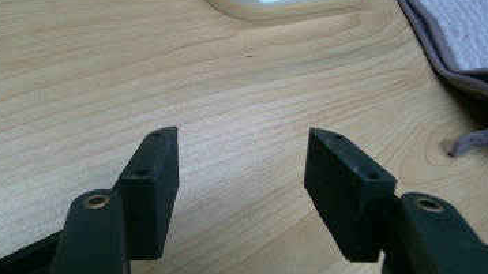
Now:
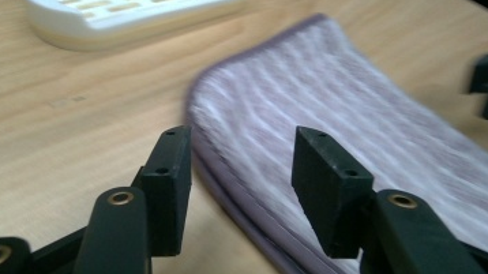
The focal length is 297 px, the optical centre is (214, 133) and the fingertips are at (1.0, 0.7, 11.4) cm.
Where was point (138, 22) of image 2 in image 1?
[290, 1]
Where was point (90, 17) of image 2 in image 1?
out of view
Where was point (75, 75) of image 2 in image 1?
[241, 37]
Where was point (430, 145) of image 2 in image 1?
out of view
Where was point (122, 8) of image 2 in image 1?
out of view
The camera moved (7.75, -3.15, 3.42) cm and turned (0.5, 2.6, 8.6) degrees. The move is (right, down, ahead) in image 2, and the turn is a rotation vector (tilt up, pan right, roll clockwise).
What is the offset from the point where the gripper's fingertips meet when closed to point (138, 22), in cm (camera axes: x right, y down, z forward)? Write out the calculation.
Match in image 1: (290, 1)
Lens distortion: small
Corrected for the turn = (290, 1) rotated by (-0.5, -2.6, -8.6) degrees = (256, -3)
Parallax in x = 256 - 138 = 118 px
Pixels from centre = 256 - 214 = 42 px
Depth = (focal length × move right - pixels from centre × move ahead) / parallax = (297 × 7.75 - 42 × 3.42) / 118 = (2301.75 - 143.64) / 118 = 2158.11 / 118 = 18.3 cm
Right of the camera = (x - centre x) × depth / focal length = (138 - 214) × 18.3 / 297 = -4.7 cm
Down from the camera = (y - centre y) × depth / focal length = (22 - 133) × 18.3 / 297 = -6.8 cm
From the fingertips = (right, down, depth) - fingertips = (-4.7, -6.8, 18.3) - (1.0, 0.7, 11.4) = (-5.7, -7.5, 6.9) cm
Would closing now pinch that exact spot? no
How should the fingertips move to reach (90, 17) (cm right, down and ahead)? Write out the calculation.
Match in image 1: out of view, so can't triangulate
Depth by eye ≈ 17.8 cm
Right of the camera ≈ -7.5 cm
Down from the camera ≈ -7.1 cm
From the fingertips = (right, down, depth) - fingertips = (-7.5, -7.1, 17.8) - (1.0, 0.7, 11.4) = (-8.5, -7.8, 6.4) cm
Would closing now pinch that exact spot? no
